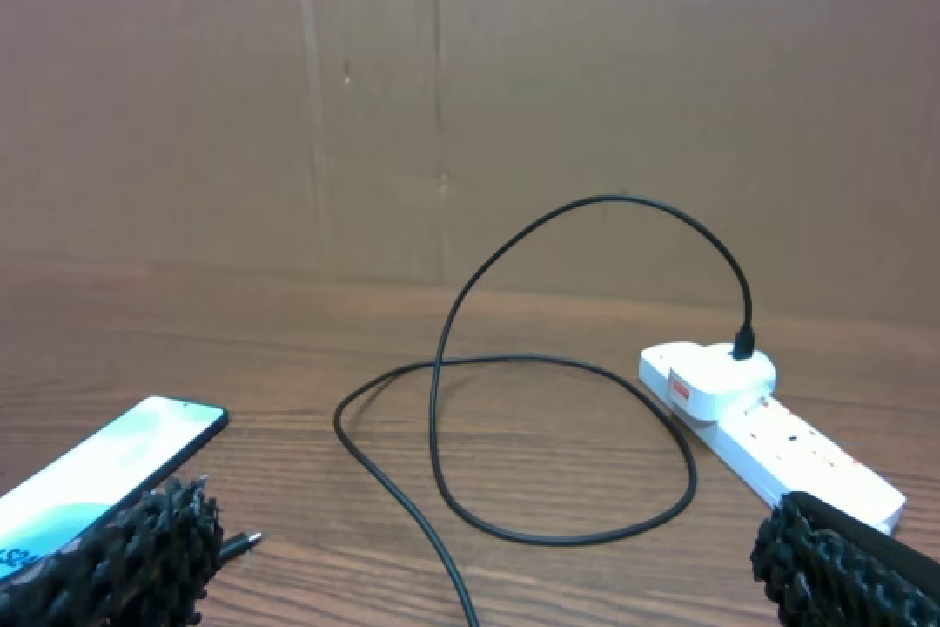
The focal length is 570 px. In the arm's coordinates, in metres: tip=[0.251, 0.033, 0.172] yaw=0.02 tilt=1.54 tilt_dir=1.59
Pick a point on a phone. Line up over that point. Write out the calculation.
Phone: pixel (129, 455)
Where the gripper would land: below the image
Error right in the image ~ -0.247 m
Error up in the image ~ 0.218 m
Image right, in the arm's axes = (cos(yaw), sin(yaw)) = (cos(0.02), sin(0.02)) = (1.000, 0.020)
Image up, in the arm's axes = (-sin(yaw), cos(yaw)) = (-0.020, 1.000)
Move = error right * image right + error up * image up = -0.247 * (1.000, 0.020) + 0.218 * (-0.020, 1.000) = (-0.251, 0.213) m
Goal = tip + move = (0.251, 0.033) + (-0.251, 0.213) = (0.000, 0.246) m
Length of the move = sqrt((-0.251)**2 + 0.213**2) = 0.329 m
Lined up before the move (within 0.02 m)? 0.329 >= 0.02, so no
